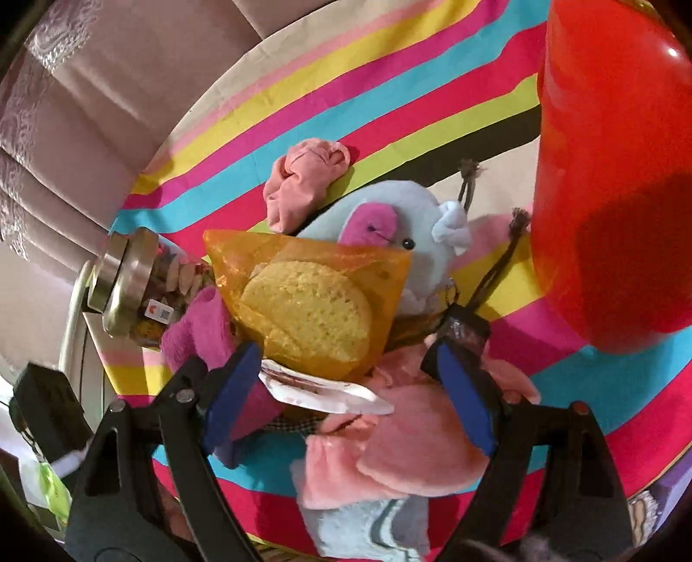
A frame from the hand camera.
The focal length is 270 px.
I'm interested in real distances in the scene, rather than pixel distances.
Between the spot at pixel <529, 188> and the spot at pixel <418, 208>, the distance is 12.7cm.
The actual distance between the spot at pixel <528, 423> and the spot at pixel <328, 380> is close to 10.8cm.
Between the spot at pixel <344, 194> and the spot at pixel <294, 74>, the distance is 23.9cm.
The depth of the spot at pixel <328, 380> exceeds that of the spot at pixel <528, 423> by 8.5cm.
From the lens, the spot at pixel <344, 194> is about 27.6cm away.
